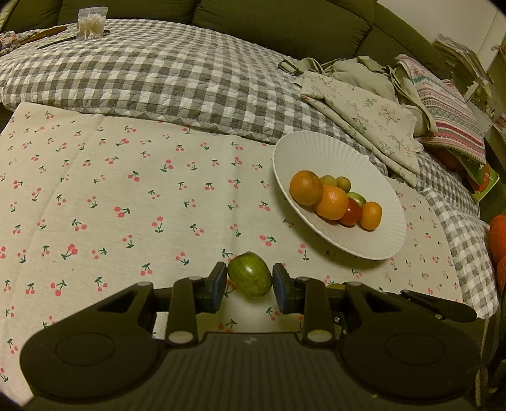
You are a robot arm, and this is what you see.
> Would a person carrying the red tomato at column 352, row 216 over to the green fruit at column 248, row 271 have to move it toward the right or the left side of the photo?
Left
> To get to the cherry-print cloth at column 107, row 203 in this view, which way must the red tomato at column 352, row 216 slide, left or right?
Left
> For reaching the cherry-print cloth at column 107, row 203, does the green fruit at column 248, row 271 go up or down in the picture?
Up
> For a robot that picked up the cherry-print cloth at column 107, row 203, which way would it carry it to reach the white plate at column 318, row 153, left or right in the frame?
Right
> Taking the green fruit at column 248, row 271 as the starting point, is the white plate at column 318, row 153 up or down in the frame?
Up
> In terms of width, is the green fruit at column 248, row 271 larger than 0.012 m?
Yes
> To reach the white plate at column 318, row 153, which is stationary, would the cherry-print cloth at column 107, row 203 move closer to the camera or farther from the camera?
Farther
